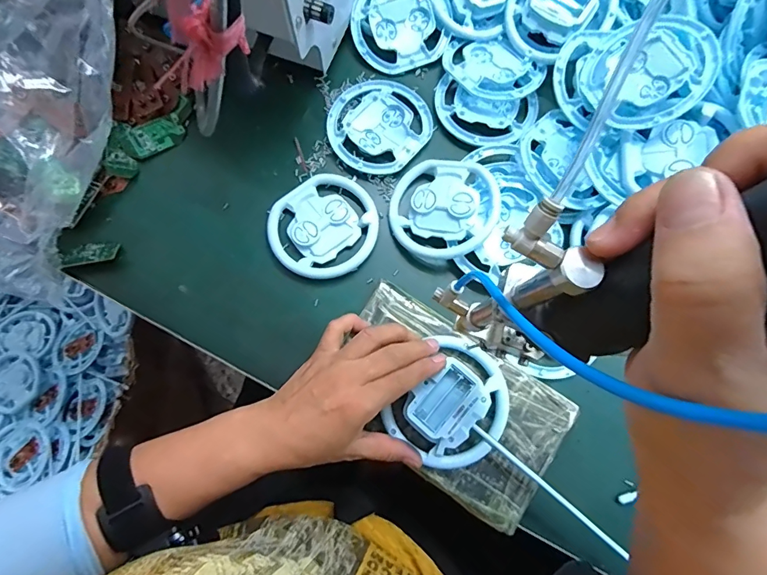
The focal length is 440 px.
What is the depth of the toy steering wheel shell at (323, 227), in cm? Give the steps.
Edges: (266, 226), (379, 226)
Actual span ≈ 10.9 cm
Span in pixels = 379 - 266 = 113 px
Distance = focal length × actual span / span in pixels = 440 × 10.9 / 113 = 42.4 cm
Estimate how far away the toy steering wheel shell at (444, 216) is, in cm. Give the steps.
Edges: (388, 210), (500, 210)
Actual span ≈ 10.7 cm
Span in pixels = 500 - 388 = 112 px
Distance = focal length × actual span / span in pixels = 440 × 10.7 / 112 = 42.0 cm
